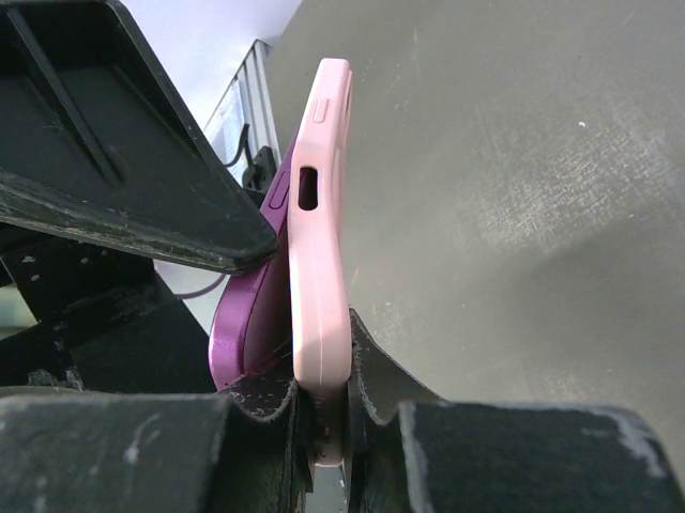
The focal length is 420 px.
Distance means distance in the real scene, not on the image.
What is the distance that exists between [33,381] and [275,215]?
0.12m

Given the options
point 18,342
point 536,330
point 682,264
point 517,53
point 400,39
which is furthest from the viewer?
point 400,39

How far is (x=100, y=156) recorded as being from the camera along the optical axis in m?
0.09

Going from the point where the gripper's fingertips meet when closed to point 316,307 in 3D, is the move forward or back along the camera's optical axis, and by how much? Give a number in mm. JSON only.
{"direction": "back", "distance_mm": 62}

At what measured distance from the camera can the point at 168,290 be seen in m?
0.19

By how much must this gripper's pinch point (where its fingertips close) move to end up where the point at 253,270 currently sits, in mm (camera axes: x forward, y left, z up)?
(-55, 16, 18)

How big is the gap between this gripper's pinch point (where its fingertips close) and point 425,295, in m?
0.18

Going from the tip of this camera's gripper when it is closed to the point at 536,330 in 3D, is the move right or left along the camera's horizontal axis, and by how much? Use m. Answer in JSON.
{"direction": "right", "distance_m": 0.119}

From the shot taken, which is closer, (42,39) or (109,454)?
(109,454)

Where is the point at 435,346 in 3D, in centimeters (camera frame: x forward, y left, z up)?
(30.3, -6.7, -6.3)

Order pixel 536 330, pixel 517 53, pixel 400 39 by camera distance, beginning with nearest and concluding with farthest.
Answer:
pixel 536 330 < pixel 517 53 < pixel 400 39

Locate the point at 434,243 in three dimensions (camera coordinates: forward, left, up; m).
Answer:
(0.317, -0.069, 0.013)

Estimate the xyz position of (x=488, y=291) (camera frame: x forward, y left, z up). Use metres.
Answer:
(0.276, -0.096, -0.021)

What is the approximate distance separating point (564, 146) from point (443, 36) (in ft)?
0.50

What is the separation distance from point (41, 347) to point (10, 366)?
0.01 meters

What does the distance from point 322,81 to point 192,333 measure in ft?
0.38

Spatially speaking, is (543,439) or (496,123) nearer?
(543,439)

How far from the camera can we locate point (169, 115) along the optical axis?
4.10 inches

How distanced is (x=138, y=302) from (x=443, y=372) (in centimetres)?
20.5

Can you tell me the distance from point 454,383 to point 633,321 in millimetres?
117

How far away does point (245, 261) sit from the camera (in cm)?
9.0

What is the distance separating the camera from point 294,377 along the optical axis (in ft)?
0.28

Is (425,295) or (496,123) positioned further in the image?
(425,295)

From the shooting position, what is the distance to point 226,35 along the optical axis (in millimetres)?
627

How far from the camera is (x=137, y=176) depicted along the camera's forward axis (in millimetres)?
94

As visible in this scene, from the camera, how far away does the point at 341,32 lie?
0.46 metres

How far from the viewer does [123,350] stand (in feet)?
0.54
